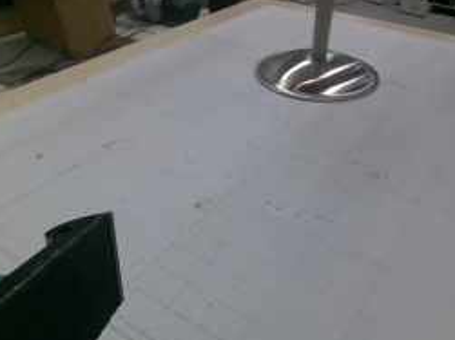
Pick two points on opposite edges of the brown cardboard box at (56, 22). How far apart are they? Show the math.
Actual span ≈ 46.4 cm
Edge pixels: (22, 22), (113, 22)
Span in pixels = 113 − 22 = 91 px
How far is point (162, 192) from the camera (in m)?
0.30
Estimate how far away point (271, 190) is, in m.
0.31
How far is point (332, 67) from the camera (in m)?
0.48
